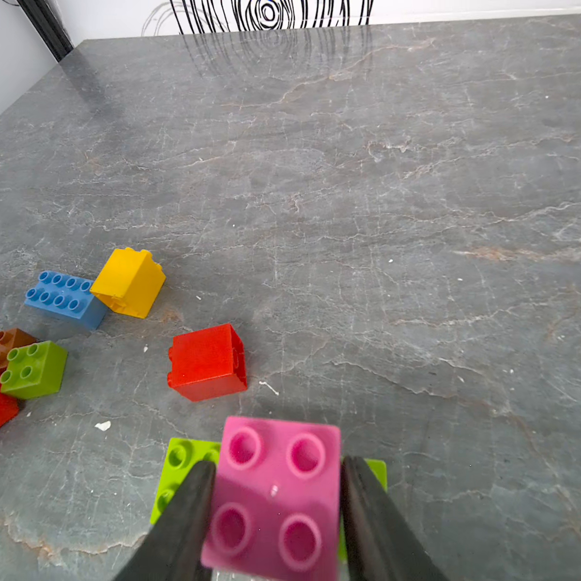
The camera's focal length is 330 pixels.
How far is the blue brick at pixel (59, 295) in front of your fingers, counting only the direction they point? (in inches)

I'd say 6.4 in.

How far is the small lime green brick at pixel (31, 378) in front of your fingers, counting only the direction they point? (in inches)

I'd say 4.5 in.

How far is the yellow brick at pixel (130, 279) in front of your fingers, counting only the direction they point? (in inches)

I'd say 6.1 in.

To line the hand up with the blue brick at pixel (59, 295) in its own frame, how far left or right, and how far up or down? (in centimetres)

To line the gripper up with the blue brick at pixel (59, 295) in its own frame, it should move 17.5 cm to the left and 3.1 cm down.

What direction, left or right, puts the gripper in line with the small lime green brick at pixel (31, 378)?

Easy: left.

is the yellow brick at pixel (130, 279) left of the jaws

yes

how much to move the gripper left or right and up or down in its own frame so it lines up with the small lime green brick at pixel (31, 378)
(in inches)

Shift 6.9 in to the left and 2.6 in down.

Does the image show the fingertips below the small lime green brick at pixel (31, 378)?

Yes.

